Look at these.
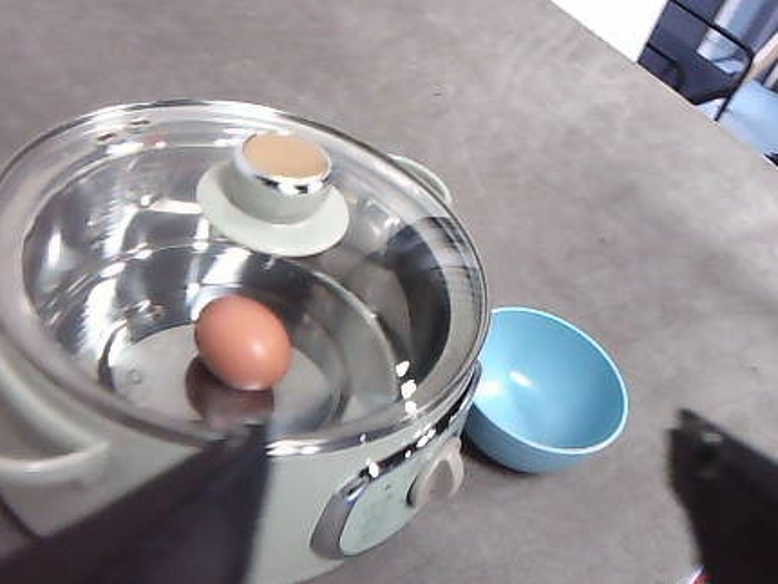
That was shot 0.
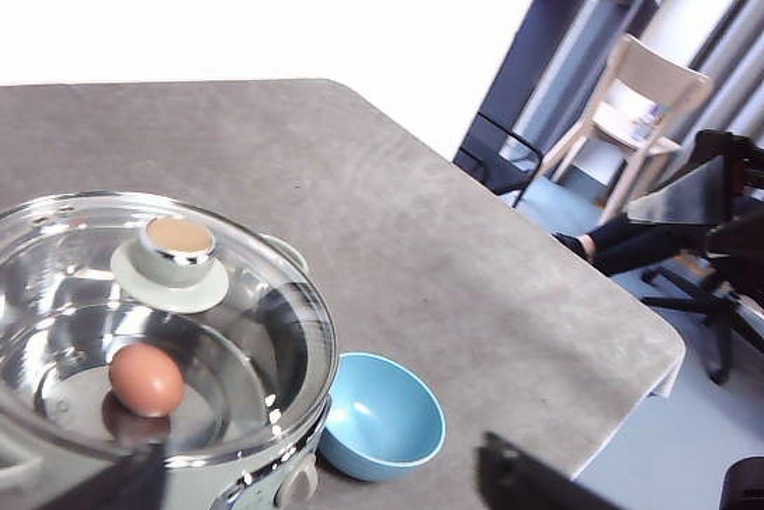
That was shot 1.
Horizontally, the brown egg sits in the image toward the left.
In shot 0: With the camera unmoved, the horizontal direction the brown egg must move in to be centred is right.
